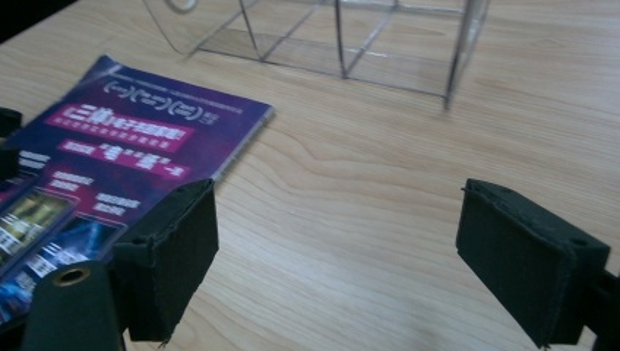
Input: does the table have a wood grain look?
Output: yes, it does
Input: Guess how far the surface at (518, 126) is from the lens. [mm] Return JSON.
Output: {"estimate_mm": 195}
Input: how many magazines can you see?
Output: there's one magazine.
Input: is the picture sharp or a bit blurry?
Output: a bit blurry
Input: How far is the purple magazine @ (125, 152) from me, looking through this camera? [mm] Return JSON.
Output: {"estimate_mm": 219}
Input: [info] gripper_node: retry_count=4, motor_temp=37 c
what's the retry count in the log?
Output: 4 retries
